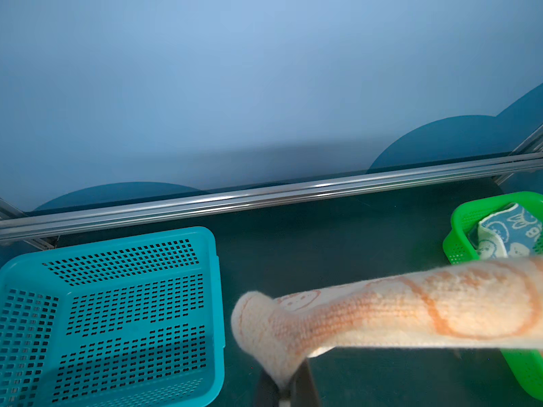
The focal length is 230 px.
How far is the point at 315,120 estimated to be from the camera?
0.424 m

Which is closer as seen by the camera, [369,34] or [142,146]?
[369,34]

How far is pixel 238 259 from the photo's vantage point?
489 mm

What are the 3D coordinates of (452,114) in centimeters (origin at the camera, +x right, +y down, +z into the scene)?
(37.0, -16.8, 45.3)

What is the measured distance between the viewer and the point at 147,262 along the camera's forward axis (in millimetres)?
449

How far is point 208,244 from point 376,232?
1.224 feet

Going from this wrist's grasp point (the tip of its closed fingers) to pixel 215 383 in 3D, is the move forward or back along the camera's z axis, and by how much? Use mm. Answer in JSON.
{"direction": "forward", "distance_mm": 209}

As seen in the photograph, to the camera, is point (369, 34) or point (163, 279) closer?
point (369, 34)

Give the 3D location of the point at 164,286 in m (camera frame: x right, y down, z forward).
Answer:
(-0.215, 0.158, 0.467)

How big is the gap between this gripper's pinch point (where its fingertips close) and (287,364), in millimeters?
19

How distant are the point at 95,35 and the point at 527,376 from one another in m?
0.788

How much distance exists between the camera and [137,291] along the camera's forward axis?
1.515 ft

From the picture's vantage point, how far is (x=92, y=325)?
431 mm

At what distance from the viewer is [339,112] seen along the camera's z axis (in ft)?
1.356

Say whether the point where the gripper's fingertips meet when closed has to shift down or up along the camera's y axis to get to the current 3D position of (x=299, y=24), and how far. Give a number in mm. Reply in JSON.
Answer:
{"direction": "up", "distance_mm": 266}

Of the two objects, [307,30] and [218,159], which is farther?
[218,159]

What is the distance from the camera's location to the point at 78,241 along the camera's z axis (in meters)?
0.508

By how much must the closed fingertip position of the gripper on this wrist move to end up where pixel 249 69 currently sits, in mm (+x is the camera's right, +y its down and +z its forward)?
(-34, -233, 244)

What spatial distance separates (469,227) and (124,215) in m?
0.751

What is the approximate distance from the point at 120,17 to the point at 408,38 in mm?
364

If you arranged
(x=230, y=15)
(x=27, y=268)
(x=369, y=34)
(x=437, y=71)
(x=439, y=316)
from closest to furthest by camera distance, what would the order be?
(x=439, y=316)
(x=230, y=15)
(x=369, y=34)
(x=437, y=71)
(x=27, y=268)

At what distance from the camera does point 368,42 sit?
0.320 m

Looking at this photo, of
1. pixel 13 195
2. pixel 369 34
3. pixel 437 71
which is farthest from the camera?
pixel 13 195

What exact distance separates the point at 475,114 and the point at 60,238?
911 millimetres

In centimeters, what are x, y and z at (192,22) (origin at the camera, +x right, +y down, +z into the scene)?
(-9.2, -20.0, 28.2)

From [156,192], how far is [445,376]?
2.176ft

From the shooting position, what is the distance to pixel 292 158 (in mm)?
498
